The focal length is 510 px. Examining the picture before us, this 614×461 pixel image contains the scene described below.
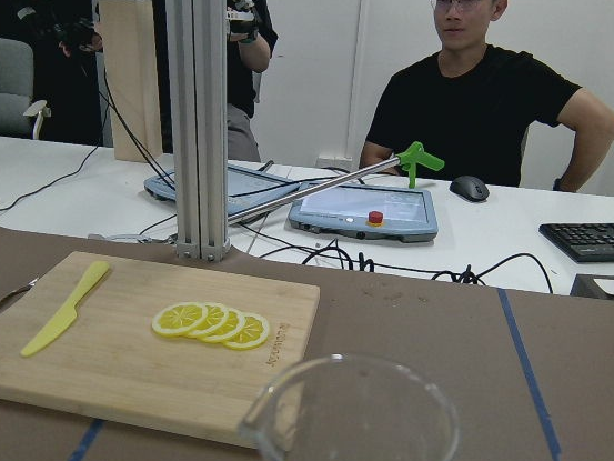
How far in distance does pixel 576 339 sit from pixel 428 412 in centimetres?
48.8

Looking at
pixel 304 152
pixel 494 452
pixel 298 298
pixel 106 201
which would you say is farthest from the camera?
pixel 304 152

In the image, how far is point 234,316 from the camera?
55.2 centimetres

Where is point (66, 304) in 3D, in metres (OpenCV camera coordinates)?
(-0.264, 0.081, 0.561)

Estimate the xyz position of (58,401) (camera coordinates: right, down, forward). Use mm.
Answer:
(-218, 150, 450)

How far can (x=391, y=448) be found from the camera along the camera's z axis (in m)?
0.194

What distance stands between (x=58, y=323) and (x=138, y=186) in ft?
2.321

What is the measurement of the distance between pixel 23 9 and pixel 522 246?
125.8cm

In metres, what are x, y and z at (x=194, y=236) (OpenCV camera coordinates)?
(-0.148, 0.007, 0.678)

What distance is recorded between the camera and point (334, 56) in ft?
7.889

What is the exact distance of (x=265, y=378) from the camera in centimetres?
48.4

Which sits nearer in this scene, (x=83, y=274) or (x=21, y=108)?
(x=83, y=274)

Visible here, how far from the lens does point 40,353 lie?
1.624 feet

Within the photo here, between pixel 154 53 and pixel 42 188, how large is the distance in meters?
0.435

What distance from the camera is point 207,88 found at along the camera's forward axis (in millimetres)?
594

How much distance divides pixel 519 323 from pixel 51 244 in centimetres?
62.7

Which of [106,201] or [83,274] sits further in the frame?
[106,201]

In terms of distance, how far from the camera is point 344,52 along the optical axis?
7.852 ft

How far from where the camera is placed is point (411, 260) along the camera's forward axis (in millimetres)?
946

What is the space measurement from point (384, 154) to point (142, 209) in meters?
0.814

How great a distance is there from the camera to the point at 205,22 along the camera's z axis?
0.563 metres

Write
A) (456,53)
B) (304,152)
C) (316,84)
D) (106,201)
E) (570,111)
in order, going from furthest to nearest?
(304,152), (316,84), (456,53), (570,111), (106,201)

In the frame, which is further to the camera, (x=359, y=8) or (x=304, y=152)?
(x=304, y=152)
